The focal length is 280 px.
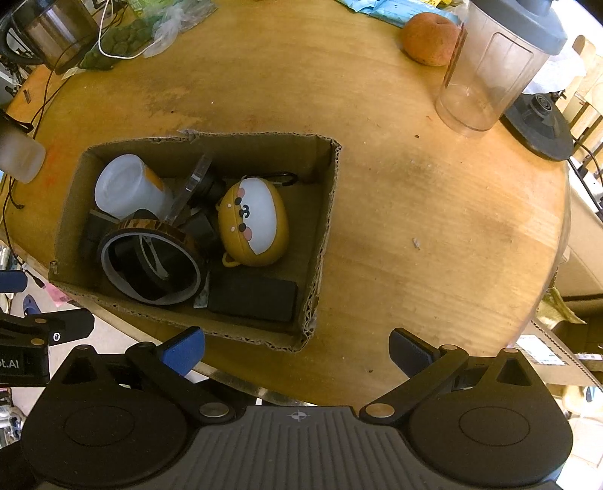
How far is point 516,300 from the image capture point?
21.4 cm

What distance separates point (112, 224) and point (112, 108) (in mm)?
250

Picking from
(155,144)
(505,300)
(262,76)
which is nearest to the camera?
(155,144)

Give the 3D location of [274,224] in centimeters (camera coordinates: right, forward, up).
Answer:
(-1.7, 19.8, 2.7)

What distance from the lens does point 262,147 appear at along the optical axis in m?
0.195

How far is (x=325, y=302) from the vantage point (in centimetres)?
22.8

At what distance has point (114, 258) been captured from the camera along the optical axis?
18.1 cm

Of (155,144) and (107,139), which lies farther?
(107,139)

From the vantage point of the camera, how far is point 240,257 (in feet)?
0.668

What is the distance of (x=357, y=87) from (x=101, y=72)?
1.494ft

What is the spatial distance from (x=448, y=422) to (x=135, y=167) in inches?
9.87

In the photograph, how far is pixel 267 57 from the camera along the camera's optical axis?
11.50 inches

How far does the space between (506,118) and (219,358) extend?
41.8cm

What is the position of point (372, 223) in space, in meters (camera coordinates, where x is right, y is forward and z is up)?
(0.065, 0.238, 0.033)

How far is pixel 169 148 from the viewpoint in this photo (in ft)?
0.660

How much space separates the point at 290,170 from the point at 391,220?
98 millimetres

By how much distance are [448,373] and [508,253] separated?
0.228 meters

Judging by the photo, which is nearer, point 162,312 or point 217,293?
point 162,312

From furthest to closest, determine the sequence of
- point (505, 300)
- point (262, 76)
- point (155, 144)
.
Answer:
point (262, 76) → point (505, 300) → point (155, 144)

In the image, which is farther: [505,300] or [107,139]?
[107,139]

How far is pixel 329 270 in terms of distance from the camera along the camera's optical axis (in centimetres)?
23.3

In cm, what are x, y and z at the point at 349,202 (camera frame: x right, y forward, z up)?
(4.6, 24.3, 5.3)

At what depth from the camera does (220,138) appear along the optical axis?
0.189 m
